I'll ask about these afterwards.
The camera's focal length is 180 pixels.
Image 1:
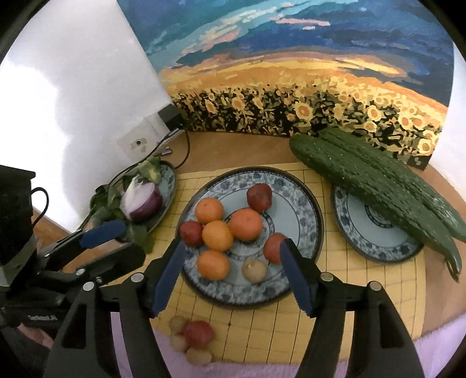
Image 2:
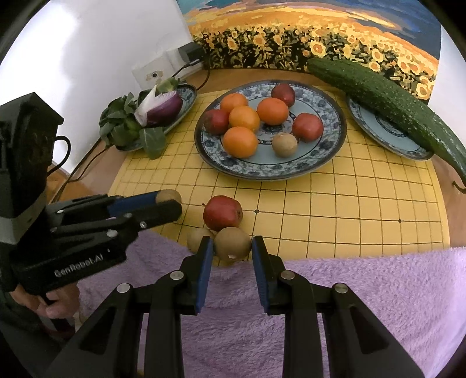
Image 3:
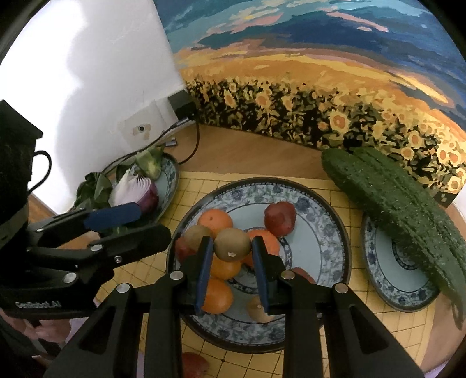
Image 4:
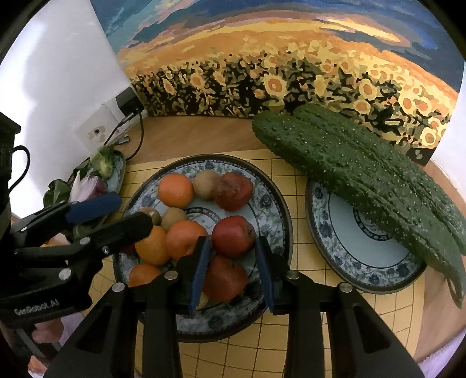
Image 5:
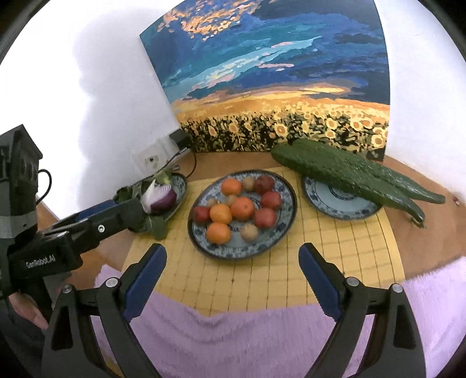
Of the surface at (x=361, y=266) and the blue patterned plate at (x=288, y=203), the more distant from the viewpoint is the blue patterned plate at (x=288, y=203).
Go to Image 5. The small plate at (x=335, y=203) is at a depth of 0.23 m.
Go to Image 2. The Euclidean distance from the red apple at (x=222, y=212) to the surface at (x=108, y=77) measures 0.42 m.
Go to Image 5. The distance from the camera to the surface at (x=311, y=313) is 0.15 m.
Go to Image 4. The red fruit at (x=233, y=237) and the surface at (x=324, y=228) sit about 0.07 m from each other.
